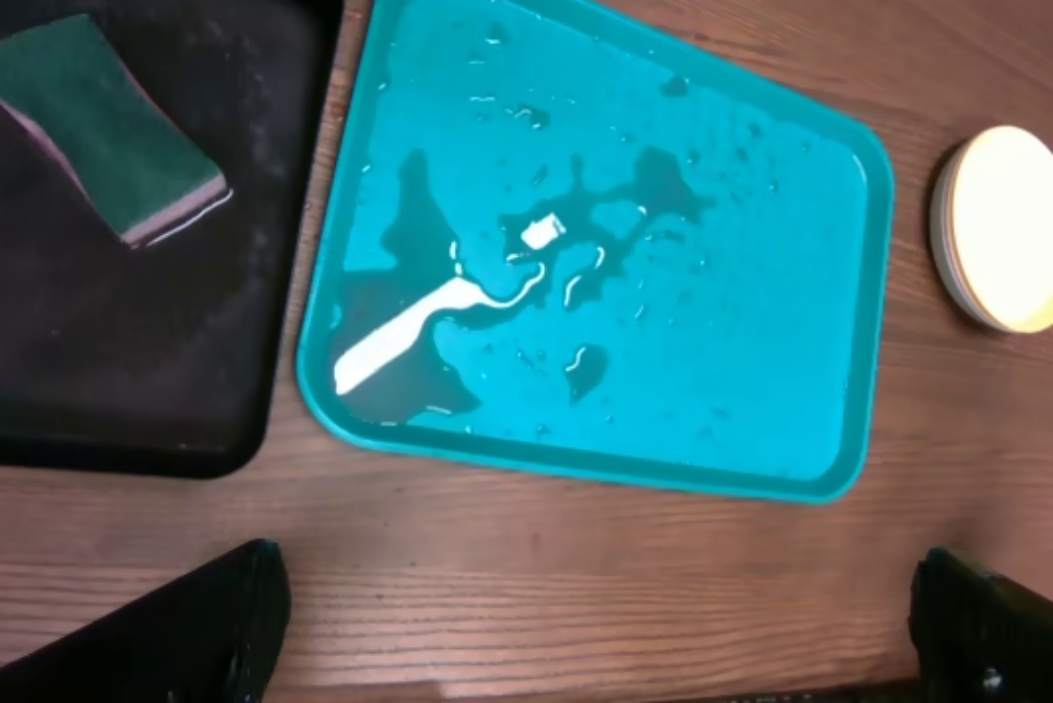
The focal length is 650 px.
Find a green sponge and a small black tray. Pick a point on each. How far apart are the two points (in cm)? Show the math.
Green sponge: at (101, 129), depth ~ 29.1 cm
Small black tray: at (103, 365), depth ~ 31.1 cm
Gap in the image plane ~ 10.9 cm
Depth gap = 31.1 - 29.1 = 2.0 cm
Straight-line distance = sqrt(gap in the image plane**2 + depth gap**2) = sqrt(10.9**2 + 2.0**2) = 11.1 cm
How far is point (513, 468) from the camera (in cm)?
40.1
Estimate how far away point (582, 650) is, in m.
0.42
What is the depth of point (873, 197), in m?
0.53
